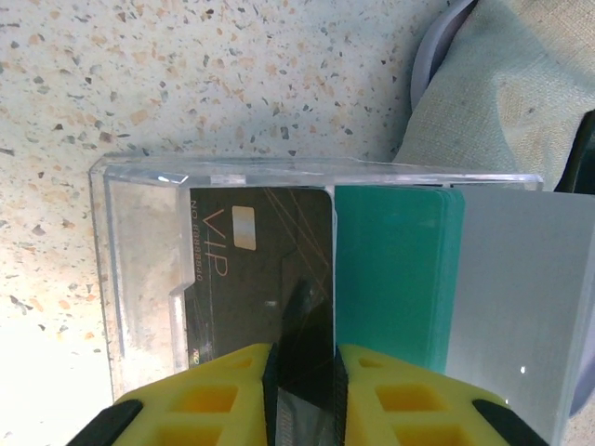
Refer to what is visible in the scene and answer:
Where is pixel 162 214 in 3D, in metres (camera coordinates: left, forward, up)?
(0.044, 0.118, 0.004)

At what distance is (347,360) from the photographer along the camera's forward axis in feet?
0.258

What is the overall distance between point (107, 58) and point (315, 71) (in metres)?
0.069

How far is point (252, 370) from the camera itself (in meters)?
0.075

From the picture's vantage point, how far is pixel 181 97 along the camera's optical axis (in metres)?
0.114

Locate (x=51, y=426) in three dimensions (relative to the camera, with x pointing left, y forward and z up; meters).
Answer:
(0.079, 0.115, -0.064)

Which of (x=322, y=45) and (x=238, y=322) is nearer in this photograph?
(x=238, y=322)

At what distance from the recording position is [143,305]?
0.397ft

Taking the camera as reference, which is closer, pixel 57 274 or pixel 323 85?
pixel 57 274

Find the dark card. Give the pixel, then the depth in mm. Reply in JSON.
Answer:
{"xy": [233, 269], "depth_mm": 89}

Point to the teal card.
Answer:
(390, 269)

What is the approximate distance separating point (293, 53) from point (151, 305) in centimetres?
10.0

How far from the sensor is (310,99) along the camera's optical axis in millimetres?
135

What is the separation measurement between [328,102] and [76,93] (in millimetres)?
84

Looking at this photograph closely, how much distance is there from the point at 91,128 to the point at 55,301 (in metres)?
0.053

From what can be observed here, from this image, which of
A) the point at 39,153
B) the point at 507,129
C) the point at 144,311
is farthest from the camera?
the point at 507,129

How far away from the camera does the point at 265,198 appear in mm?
80

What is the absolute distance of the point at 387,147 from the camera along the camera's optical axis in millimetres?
157

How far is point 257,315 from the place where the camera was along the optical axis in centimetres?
8.8

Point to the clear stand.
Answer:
(140, 242)
